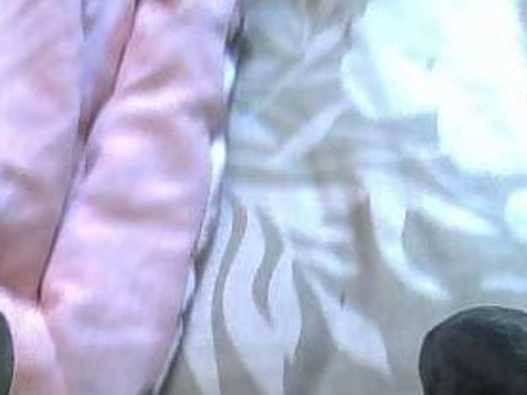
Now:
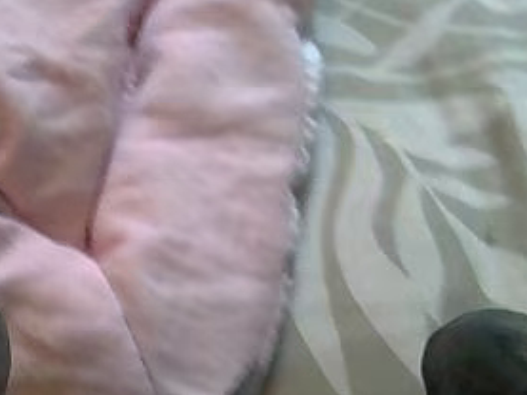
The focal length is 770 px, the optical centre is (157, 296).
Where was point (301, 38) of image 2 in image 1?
[211, 141]
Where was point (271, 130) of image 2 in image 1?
[176, 217]
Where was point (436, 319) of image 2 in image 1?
[291, 360]
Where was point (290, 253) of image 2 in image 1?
[183, 310]
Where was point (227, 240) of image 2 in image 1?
[137, 299]
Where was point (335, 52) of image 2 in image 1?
[243, 145]
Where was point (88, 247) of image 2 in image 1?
[38, 303]
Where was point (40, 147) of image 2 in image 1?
[6, 233]
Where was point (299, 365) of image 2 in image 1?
[186, 389]
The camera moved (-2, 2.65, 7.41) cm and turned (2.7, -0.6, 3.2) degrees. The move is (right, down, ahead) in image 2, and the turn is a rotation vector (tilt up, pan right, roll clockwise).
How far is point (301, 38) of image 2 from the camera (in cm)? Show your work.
Same point in image 1: (211, 141)
Lens distortion: small
Corrected for the turn = (211, 141) rotated by (-2.7, 0.6, -3.2) degrees = (211, 175)
Shift in y = 175 − 38 = 137 px
Pixels from centre = 175 − 296 = -121 px
Depth = (focal length × move down − pixels from centre × move ahead) / shift = (770 × 2.65 − (-121) × 7.41) / 137 = (2040.5 − (-896.61)) / 137 = 2937.11 / 137 = 21.4 cm
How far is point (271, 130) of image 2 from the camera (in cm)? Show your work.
Same point in image 1: (176, 217)
Lens distortion: small
Corrected for the turn = (176, 217) rotated by (-2.7, 0.6, -3.2) degrees = (181, 252)
Shift in y = 252 − 130 = 122 px
Pixels from centre = 252 − 296 = -44 px
Depth = (focal length × move down − pixels from centre × move ahead) / shift = (770 × 2.65 − (-44) × 7.41) / 122 = (2040.5 − (-326.04)) / 122 = 2366.54 / 122 = 19.4 cm
